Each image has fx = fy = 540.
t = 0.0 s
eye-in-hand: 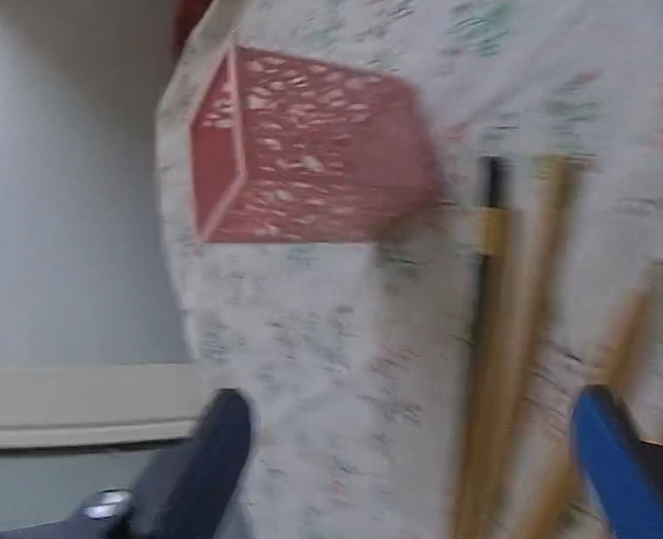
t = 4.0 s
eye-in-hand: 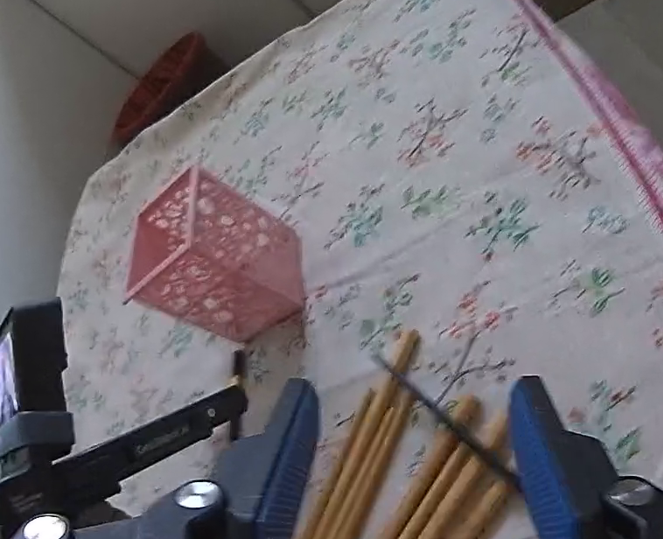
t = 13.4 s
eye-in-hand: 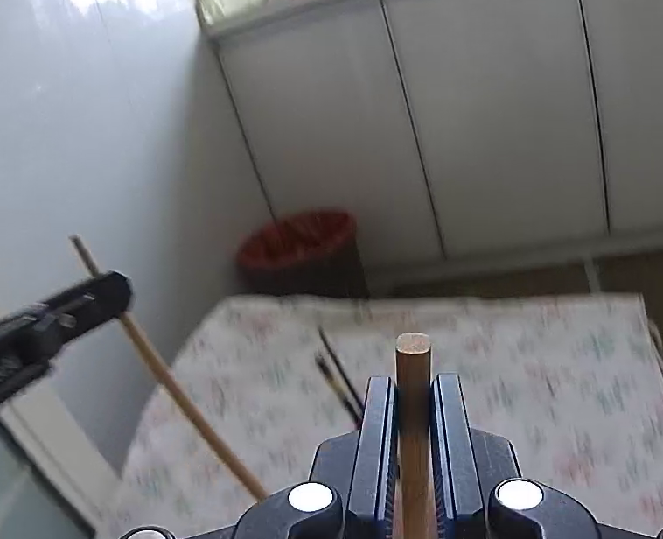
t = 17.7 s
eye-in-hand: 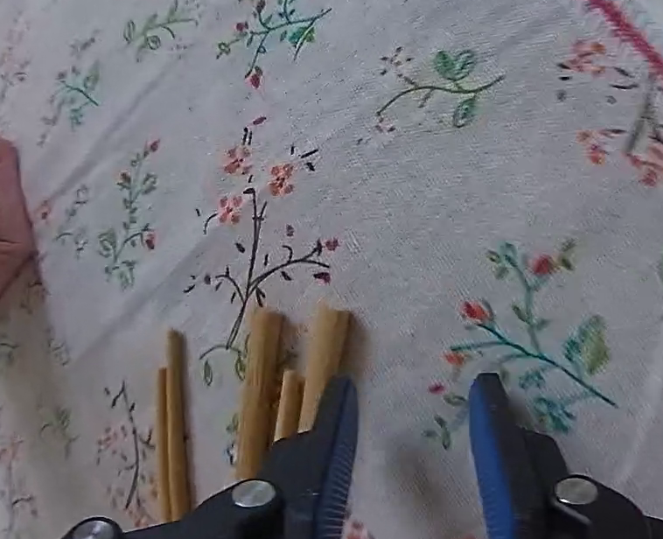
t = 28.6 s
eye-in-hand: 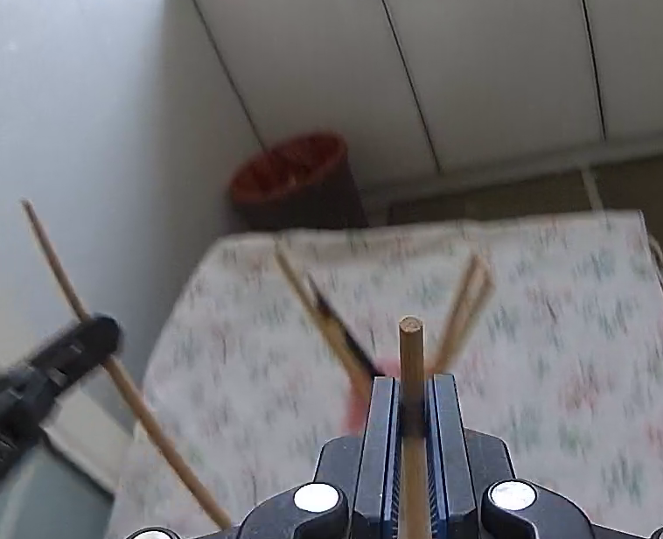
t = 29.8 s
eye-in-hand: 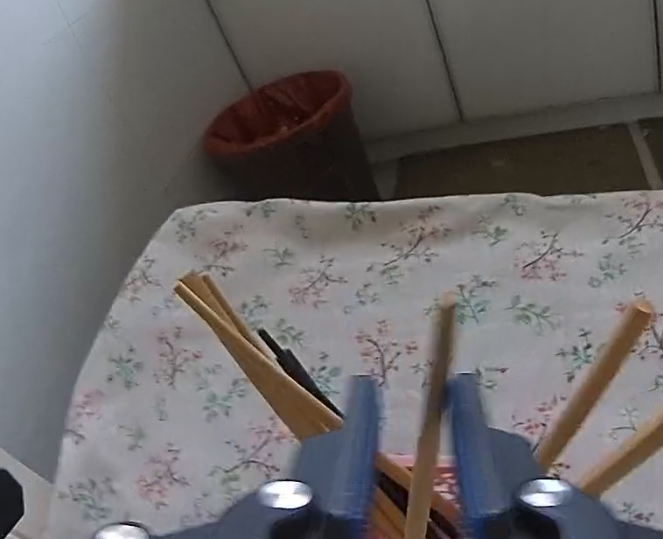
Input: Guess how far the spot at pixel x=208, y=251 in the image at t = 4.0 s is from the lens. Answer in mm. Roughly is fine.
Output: approximately 305 mm
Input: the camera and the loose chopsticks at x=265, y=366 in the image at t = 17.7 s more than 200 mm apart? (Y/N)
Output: N
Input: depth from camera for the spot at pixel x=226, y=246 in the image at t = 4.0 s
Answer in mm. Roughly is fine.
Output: approximately 318 mm
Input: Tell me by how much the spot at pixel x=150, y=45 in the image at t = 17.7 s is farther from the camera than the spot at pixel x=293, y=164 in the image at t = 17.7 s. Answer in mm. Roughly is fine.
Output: approximately 38 mm
